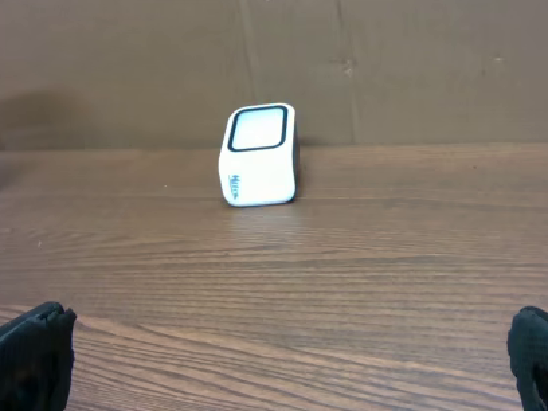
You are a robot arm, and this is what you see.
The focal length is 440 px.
Looking at the image, is the small white box-shaped plastic scanner at <259, 141> situated on the gripper's left or right? Reply in plain English.
=> For the small white box-shaped plastic scanner at <259, 141>, it's left.
Approach-axis distance from fingertips to the small white box-shaped plastic scanner at <259, 141>, please. Reply in plain English.
=> Looks like 42.1 cm.
